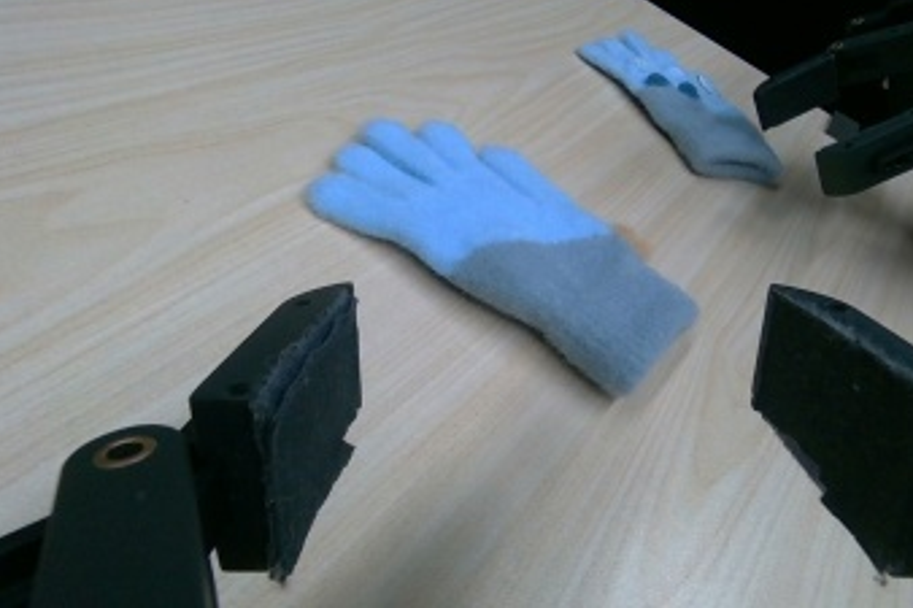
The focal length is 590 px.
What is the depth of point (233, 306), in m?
0.16
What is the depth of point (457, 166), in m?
0.22
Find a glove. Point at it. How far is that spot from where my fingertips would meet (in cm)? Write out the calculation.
Where the fingertips would meet: pixel (561, 317), depth ≈ 11.2 cm
Glove: pixel (465, 206), depth ≈ 20.1 cm
Ahead = object depth - fingertip depth = 20.1 - 11.2 = 8.9 cm
Right of the fingertips ≈ -2.4 cm
Down from the fingertips ≈ -3.3 cm
Total distance = sqrt(ahead^2 + right^2 + down^2) = sqrt(8.9^2 + (-2.4)^2 + (-3.3)^2) = 9.8 cm
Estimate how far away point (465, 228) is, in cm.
19.2
